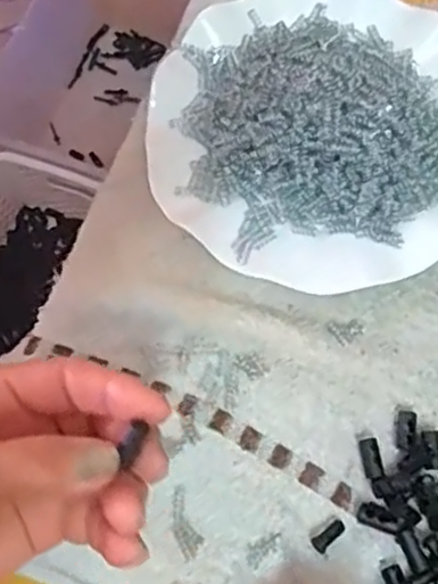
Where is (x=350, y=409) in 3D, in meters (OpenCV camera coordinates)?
(0.065, 0.058, 0.354)

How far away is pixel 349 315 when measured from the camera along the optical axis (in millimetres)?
365

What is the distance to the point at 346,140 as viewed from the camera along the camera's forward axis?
1.141ft

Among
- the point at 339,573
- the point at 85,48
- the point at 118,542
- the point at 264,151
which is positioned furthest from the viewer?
the point at 85,48

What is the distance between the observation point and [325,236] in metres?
0.37

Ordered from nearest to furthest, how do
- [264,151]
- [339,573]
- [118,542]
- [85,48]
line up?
[118,542], [339,573], [264,151], [85,48]

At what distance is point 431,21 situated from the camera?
0.39m

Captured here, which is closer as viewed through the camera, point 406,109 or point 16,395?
point 16,395

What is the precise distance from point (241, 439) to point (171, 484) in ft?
0.13

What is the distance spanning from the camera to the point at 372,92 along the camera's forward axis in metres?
0.35

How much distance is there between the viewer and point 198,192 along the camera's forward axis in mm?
368

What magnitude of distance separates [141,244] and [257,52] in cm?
12.6

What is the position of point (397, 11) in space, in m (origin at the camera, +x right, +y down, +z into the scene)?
(0.103, -0.161, 0.396)

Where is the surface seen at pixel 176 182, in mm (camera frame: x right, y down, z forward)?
(-22, -58, 368)

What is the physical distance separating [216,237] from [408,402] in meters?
0.13

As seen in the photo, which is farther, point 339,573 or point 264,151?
point 264,151

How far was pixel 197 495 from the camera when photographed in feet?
1.13

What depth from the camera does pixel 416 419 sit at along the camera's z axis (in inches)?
13.61

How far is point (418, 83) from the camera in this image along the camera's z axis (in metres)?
0.38

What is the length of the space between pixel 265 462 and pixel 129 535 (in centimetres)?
10.2

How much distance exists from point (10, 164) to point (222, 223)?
0.53 metres

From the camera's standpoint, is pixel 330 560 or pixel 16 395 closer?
pixel 16 395

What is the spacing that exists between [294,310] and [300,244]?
3.4 centimetres
